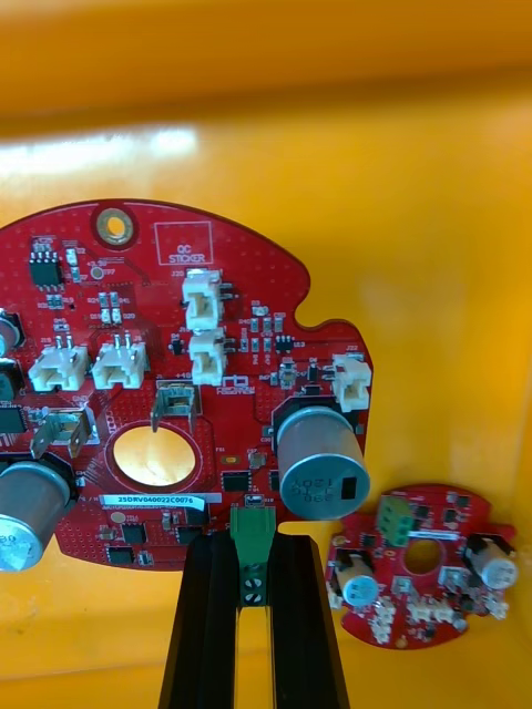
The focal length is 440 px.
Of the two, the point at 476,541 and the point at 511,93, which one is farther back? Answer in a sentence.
In this photo, of the point at 476,541 and the point at 511,93, the more distant one is the point at 476,541.

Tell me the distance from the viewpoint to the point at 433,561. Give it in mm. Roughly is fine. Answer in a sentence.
The camera sees the point at 433,561 at a depth of 207 mm.

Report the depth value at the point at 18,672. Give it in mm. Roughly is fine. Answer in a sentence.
In this image, the depth of the point at 18,672 is roughly 232 mm.

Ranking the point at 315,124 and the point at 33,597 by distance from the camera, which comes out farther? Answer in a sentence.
Between the point at 33,597 and the point at 315,124, the one that lies farther from the camera is the point at 33,597.

